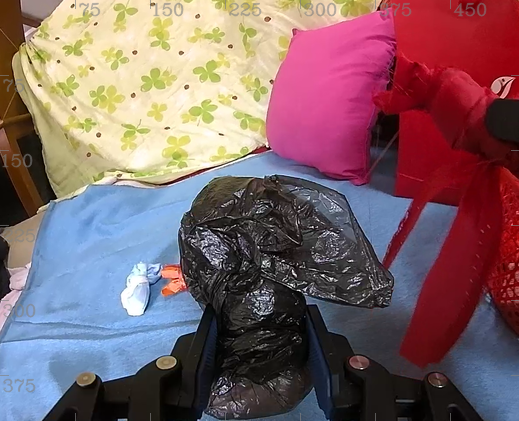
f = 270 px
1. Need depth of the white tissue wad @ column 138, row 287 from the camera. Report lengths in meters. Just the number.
0.310
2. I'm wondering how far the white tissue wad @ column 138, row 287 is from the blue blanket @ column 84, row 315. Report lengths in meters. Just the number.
0.114
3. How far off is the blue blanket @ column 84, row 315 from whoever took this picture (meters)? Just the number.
0.308
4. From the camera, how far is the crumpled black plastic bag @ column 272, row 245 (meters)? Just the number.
0.106
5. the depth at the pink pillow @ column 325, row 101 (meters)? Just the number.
0.474
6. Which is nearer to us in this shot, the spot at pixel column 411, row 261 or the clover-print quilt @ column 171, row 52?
spot at pixel column 411, row 261
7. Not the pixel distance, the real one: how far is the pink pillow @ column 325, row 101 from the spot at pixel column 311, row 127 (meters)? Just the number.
0.063
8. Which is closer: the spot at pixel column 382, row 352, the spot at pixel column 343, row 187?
spot at pixel column 382, row 352
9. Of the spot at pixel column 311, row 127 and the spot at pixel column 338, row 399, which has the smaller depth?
spot at pixel column 338, row 399
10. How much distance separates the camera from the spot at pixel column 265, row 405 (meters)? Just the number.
0.083
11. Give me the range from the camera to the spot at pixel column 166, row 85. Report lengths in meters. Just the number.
0.874
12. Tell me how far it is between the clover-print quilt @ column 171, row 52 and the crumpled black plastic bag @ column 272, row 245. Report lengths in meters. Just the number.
1.017
